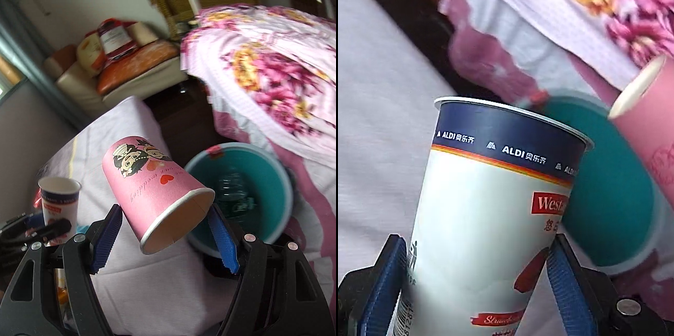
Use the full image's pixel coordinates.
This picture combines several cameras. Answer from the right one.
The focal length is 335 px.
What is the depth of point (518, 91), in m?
0.68
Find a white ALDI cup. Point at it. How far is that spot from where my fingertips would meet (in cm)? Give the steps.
Where the fingertips would meet: pixel (473, 248), depth ≈ 13.1 cm
White ALDI cup: pixel (484, 248), depth ≈ 9.4 cm
Ahead = object depth − fingertip depth = 9.4 − 13.1 = -3.7 cm
Right of the fingertips ≈ 0.3 cm
Down from the fingertips ≈ -1.0 cm
Total distance = √(ahead² + right² + down²) = √((-3.7)² + 0.3² + (-1.0)²) = 3.8 cm
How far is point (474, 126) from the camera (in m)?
0.09
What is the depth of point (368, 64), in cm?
29.5
